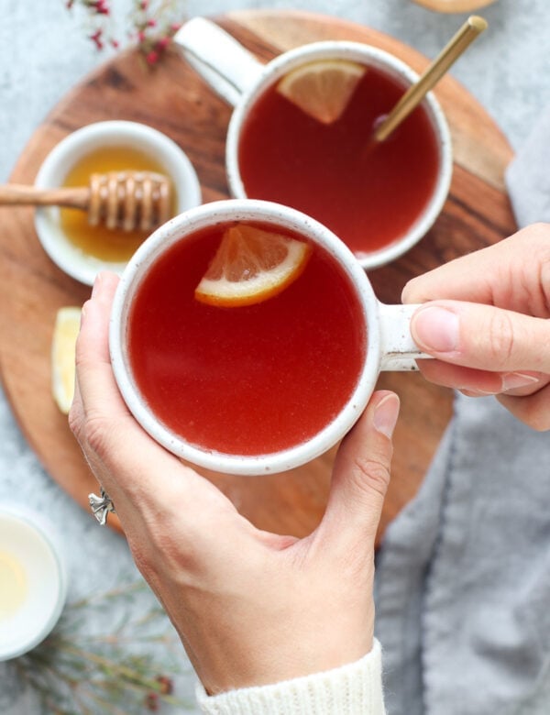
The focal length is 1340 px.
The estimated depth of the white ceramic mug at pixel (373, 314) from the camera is 45.0 cm.
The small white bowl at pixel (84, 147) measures 7.1 cm across.
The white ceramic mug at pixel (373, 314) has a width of 9.2 cm.
